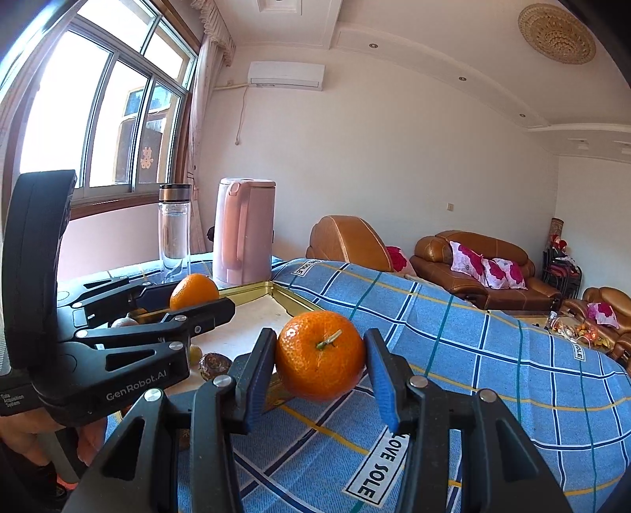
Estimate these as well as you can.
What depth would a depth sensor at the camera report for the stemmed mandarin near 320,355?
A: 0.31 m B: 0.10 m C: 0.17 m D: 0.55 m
B
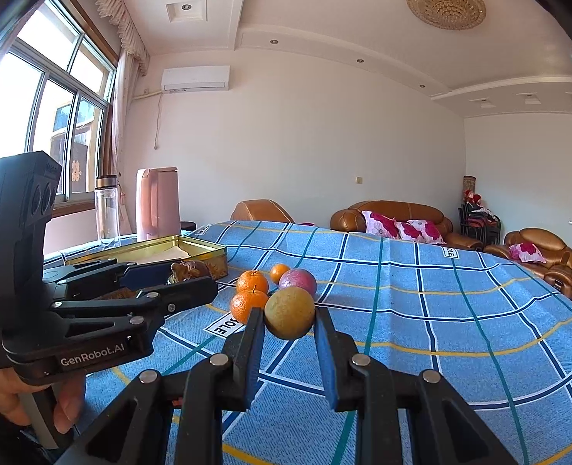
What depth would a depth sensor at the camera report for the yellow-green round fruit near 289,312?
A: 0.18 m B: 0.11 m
B
